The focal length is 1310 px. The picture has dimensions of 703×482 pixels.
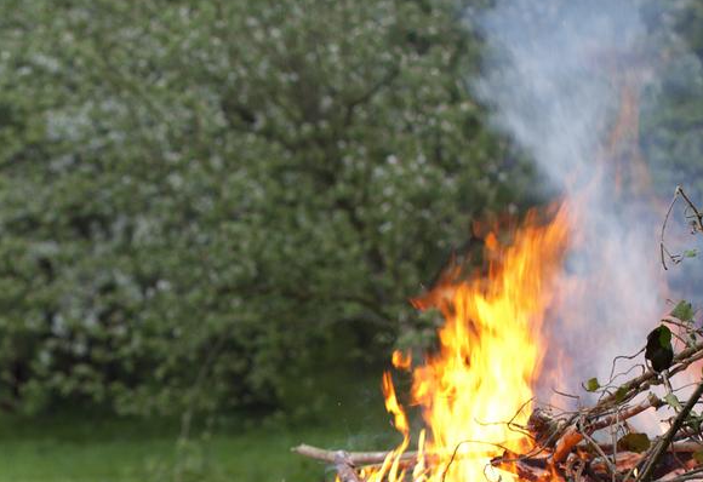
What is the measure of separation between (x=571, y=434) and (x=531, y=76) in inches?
256

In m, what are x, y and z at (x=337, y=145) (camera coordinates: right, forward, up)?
(-0.12, 11.15, 0.80)

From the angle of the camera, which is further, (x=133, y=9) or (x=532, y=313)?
(x=133, y=9)

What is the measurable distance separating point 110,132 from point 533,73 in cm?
386

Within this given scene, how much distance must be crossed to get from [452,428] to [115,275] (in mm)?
8377

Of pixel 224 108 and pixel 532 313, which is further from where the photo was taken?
pixel 224 108

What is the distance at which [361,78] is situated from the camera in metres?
10.9

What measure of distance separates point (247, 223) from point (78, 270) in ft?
6.43

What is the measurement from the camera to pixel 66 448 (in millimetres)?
16171

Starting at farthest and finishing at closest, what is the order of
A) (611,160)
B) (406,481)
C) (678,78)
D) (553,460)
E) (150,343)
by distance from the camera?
(150,343), (678,78), (611,160), (406,481), (553,460)

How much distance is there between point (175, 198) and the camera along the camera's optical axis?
11.5 metres

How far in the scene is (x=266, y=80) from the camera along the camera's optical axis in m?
11.0

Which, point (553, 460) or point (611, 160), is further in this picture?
point (611, 160)

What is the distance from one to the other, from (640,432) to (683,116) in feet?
22.2

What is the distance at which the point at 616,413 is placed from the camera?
3362 millimetres

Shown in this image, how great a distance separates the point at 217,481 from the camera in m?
11.7

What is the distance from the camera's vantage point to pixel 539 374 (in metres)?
4.10

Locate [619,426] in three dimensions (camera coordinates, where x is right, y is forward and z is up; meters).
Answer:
(0.70, 3.45, -0.49)

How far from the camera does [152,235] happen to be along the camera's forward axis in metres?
11.7

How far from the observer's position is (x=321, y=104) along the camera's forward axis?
36.3 ft

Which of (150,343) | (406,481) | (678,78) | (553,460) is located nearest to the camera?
(553,460)

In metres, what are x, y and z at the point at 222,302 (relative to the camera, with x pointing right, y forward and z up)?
(-1.14, 11.50, -0.54)

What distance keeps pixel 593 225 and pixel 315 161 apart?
5.81 m
